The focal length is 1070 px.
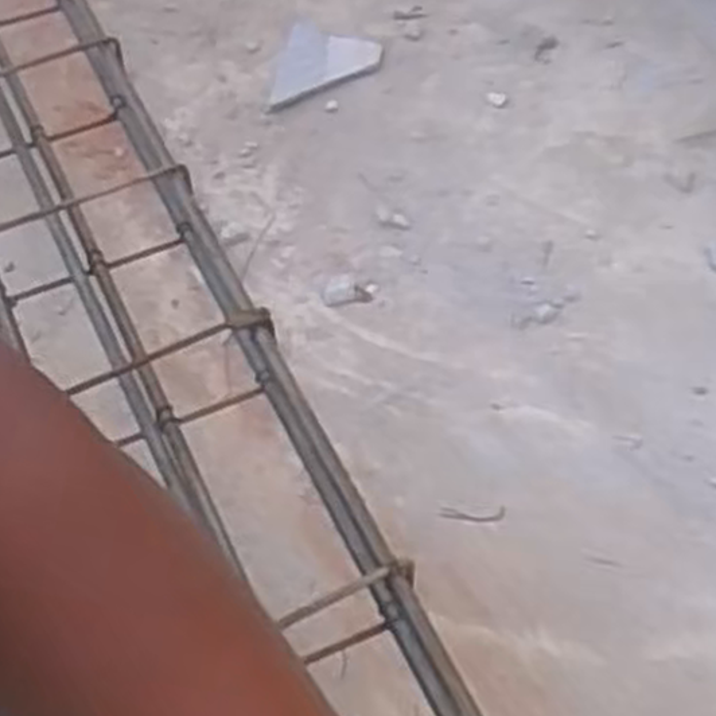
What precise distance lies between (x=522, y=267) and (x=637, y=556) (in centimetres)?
29.0

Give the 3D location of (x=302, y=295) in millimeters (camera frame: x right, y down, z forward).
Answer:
(-52, -61, 995)

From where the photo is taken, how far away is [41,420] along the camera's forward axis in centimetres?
30.9

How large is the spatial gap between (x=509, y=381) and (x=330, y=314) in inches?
6.78

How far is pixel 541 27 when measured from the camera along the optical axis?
1239 mm

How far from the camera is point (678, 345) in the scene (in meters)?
0.964

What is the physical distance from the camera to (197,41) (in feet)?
4.018

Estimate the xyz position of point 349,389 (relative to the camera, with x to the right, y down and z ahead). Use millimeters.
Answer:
(-8, 24, 933)

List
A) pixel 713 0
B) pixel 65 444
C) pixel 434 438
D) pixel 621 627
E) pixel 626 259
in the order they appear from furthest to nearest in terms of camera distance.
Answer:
pixel 713 0
pixel 626 259
pixel 434 438
pixel 621 627
pixel 65 444

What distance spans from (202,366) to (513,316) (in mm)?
284

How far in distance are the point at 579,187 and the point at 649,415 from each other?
0.264 m

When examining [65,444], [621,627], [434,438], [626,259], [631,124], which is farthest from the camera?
[631,124]

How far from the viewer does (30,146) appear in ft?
2.598

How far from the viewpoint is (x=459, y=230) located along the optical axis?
1048 millimetres

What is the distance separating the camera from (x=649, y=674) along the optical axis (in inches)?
31.42

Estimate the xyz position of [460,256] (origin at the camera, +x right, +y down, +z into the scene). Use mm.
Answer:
(99, -101, 1028)

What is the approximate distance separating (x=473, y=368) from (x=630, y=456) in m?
0.150

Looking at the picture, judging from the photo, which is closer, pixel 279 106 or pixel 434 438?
pixel 434 438

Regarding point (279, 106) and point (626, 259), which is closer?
point (626, 259)

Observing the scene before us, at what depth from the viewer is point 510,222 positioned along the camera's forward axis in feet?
3.455

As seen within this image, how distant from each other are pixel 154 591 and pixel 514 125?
2.936ft

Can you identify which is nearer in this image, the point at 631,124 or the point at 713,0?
the point at 631,124

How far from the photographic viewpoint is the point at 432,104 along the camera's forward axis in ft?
3.794
